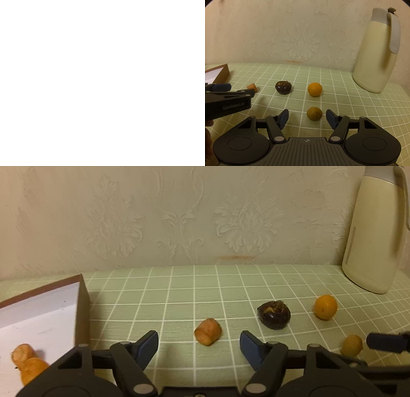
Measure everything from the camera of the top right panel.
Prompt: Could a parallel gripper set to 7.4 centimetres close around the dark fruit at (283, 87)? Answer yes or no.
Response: yes

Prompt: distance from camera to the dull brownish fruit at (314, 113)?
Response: 16.4 centimetres

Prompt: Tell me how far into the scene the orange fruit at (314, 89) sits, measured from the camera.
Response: 21.5 centimetres

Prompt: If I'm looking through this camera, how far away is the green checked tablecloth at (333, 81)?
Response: 28.9 centimetres

